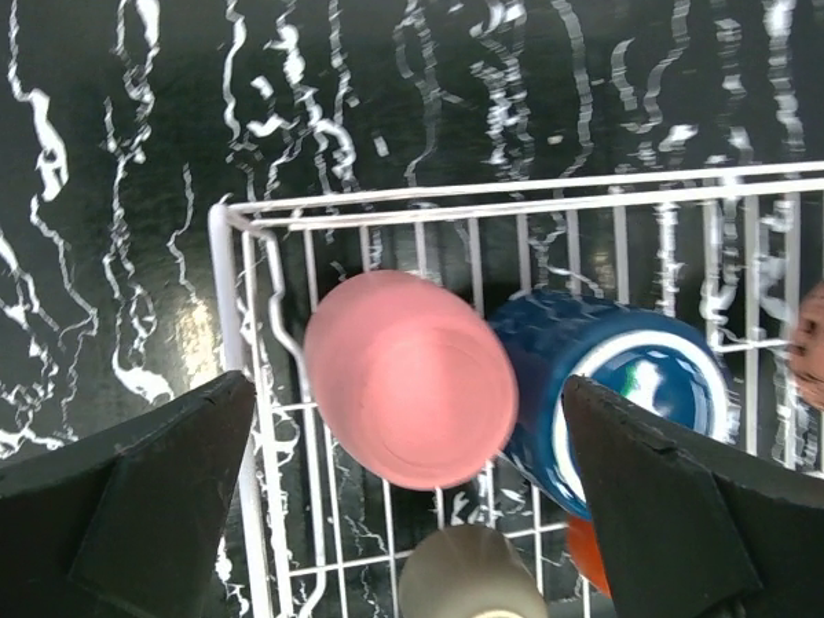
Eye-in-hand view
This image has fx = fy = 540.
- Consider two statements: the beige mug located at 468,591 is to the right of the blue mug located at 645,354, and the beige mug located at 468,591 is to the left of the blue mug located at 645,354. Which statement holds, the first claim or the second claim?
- the second claim
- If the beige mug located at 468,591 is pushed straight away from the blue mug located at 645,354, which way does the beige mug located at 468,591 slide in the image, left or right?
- left
